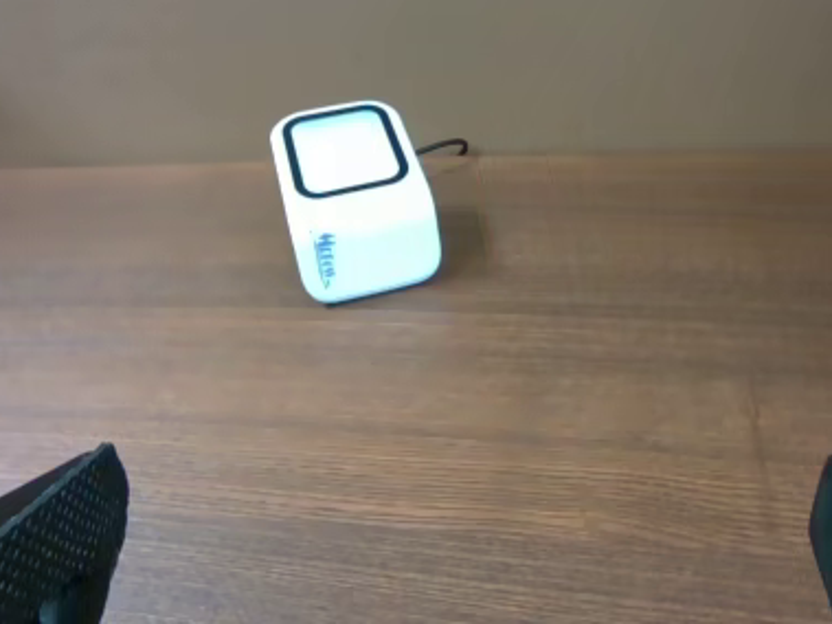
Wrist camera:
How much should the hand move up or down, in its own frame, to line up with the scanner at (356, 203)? down 3.7 inches
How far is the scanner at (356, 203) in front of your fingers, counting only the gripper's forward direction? about 12.7 inches
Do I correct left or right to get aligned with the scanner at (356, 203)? left
